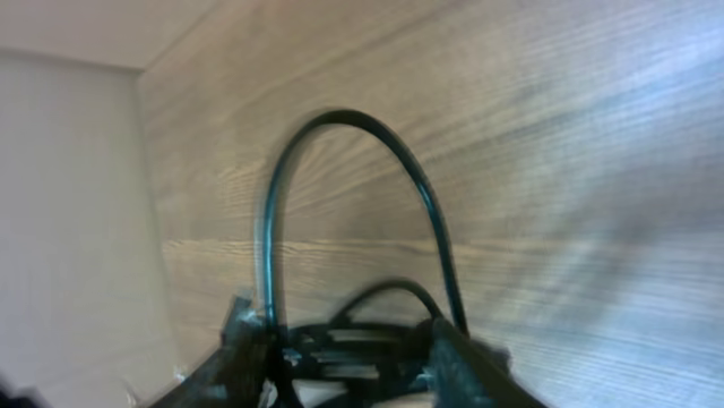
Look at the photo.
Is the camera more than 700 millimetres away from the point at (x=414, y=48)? No
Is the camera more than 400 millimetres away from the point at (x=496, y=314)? No
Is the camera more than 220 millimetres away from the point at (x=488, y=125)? Yes
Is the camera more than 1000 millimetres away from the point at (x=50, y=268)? No
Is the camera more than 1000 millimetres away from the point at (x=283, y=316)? No
